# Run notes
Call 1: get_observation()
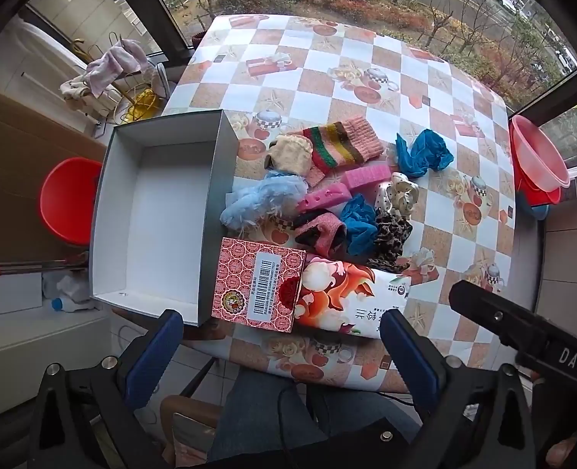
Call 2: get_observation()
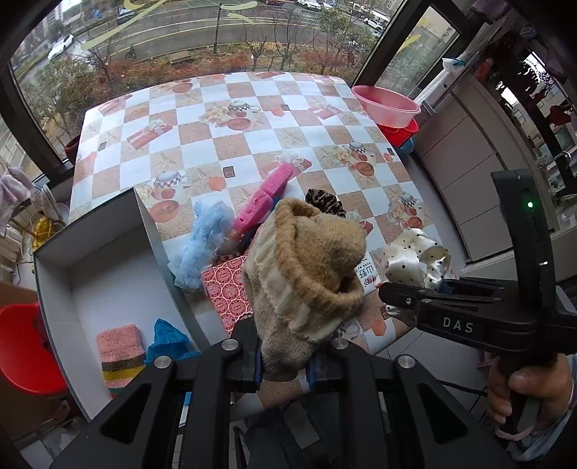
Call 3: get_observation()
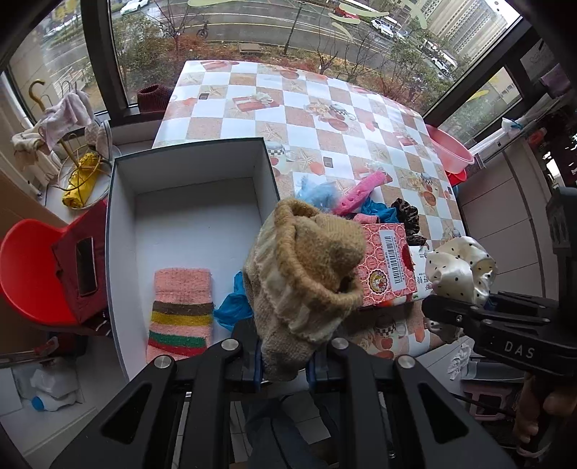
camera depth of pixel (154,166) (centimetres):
25.0
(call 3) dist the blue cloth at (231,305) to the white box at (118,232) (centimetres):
16.9
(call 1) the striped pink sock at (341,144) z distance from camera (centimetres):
35.1
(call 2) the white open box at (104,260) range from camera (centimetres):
27.3
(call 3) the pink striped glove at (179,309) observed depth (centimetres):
25.1
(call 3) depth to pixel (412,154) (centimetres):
50.4
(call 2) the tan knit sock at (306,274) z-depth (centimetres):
6.5
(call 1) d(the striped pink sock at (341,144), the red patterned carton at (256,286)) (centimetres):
26.5
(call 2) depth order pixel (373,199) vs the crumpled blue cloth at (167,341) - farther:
pixel (373,199)
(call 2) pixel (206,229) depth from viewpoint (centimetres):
28.3
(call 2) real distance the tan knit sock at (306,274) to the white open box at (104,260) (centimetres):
36.1
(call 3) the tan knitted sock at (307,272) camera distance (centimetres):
6.7
